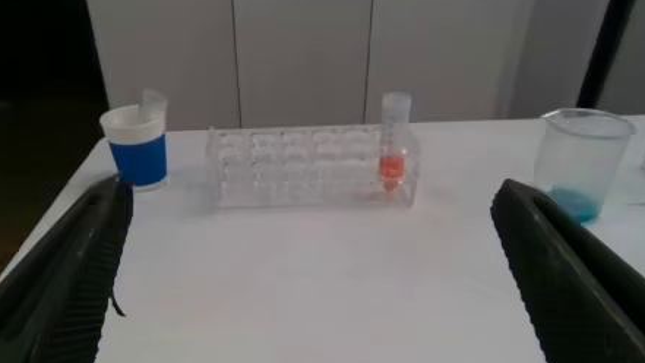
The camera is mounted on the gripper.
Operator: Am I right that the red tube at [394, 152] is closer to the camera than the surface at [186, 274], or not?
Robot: no
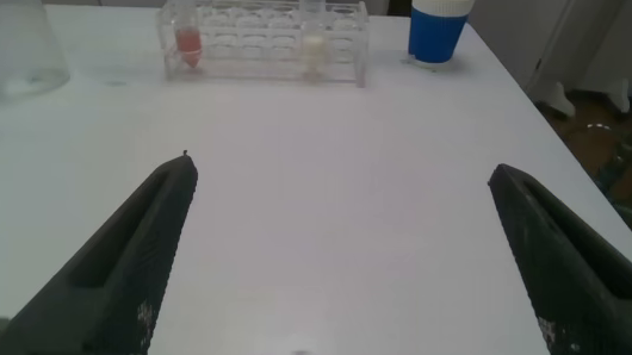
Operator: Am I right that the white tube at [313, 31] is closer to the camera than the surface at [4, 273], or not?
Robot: no
